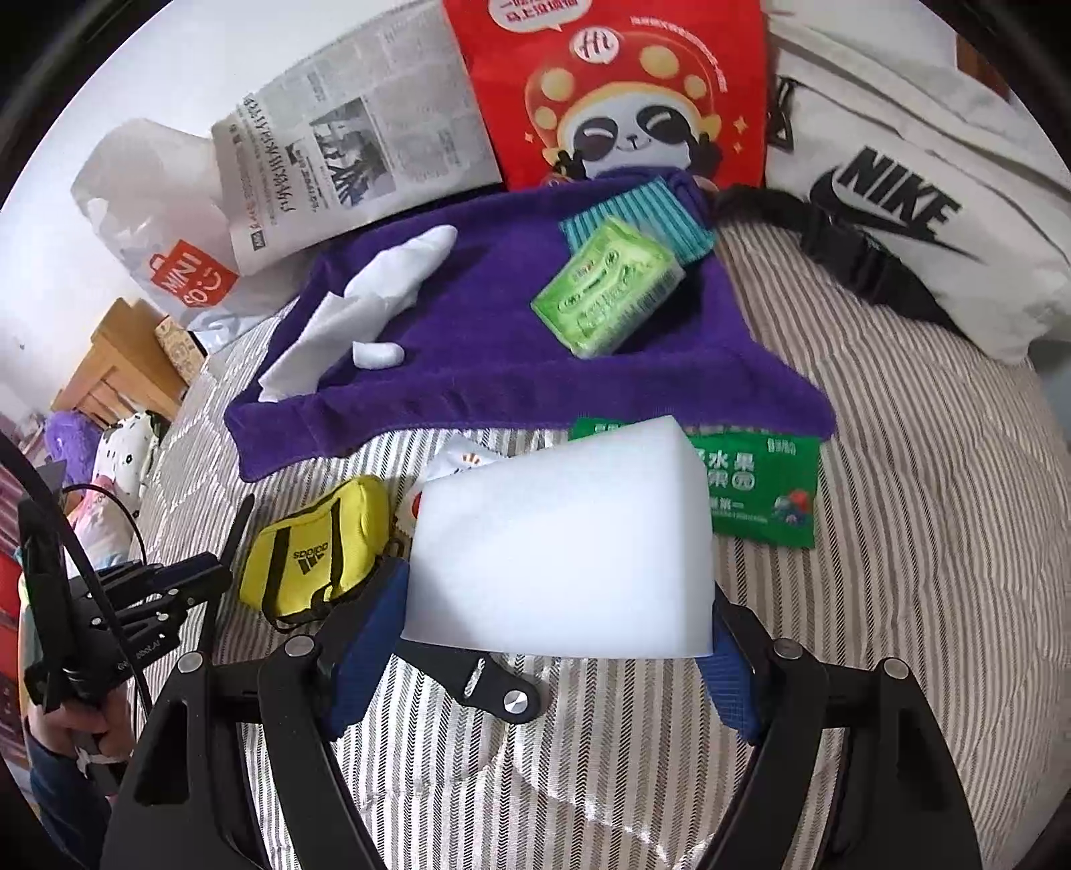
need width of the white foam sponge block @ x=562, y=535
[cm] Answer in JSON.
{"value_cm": 5.0}
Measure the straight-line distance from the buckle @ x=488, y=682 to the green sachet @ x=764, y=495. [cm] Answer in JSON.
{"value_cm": 14.7}
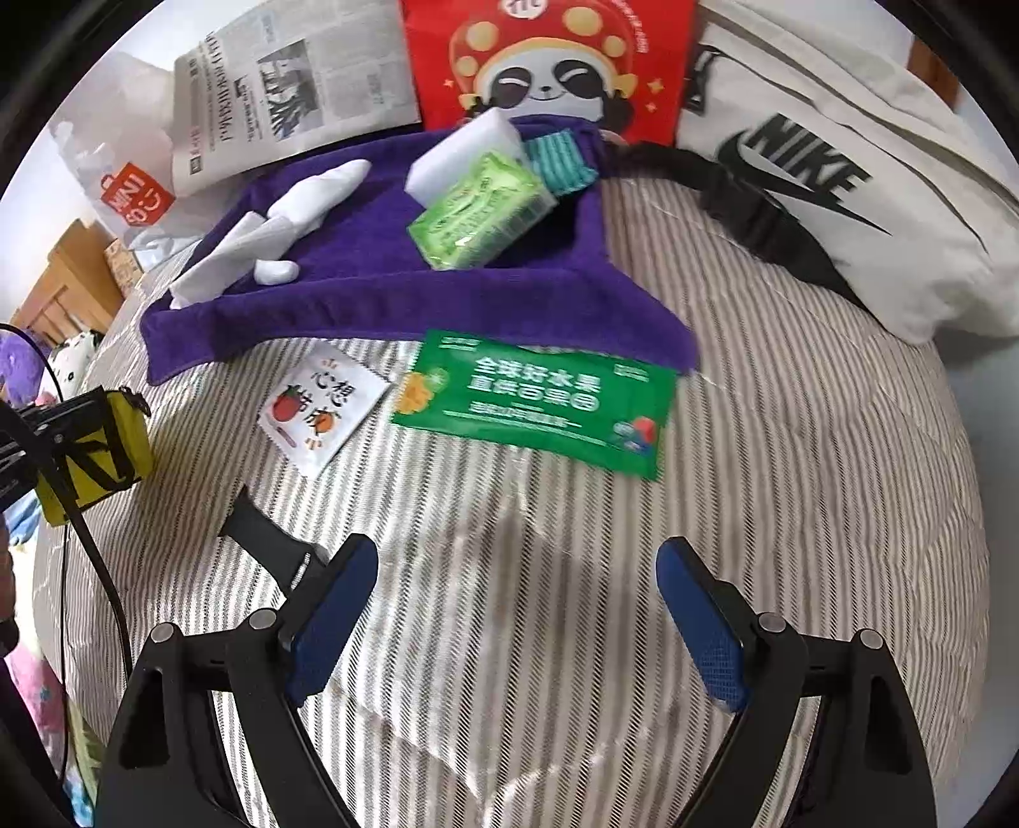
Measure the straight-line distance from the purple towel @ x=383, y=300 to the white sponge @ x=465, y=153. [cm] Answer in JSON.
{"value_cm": 12.3}
